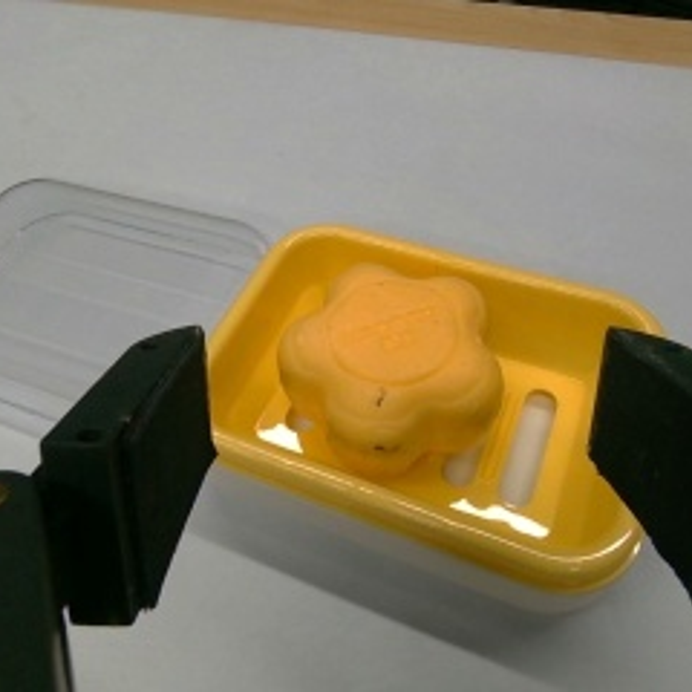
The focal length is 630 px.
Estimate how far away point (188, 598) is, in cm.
18.0
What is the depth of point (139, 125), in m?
0.322
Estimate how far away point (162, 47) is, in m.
0.368
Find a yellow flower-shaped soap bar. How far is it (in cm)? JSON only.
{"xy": [384, 358], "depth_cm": 16.8}
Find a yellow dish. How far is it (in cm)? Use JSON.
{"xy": [508, 508], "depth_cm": 18.0}
